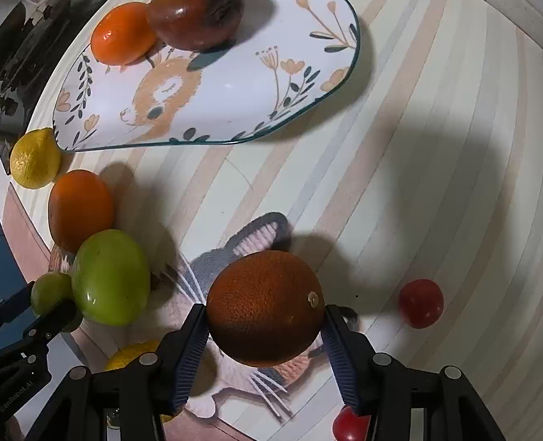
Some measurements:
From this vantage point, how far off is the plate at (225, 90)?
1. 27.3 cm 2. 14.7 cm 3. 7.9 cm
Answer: 2
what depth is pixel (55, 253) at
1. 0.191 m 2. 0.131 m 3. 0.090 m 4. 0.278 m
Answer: 1
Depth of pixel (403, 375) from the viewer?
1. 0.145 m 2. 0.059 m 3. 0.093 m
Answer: 2
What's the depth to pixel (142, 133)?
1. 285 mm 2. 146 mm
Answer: 2
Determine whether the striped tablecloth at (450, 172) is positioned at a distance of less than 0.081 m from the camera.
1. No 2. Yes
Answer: 1
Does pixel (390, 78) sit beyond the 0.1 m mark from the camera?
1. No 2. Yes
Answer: 2
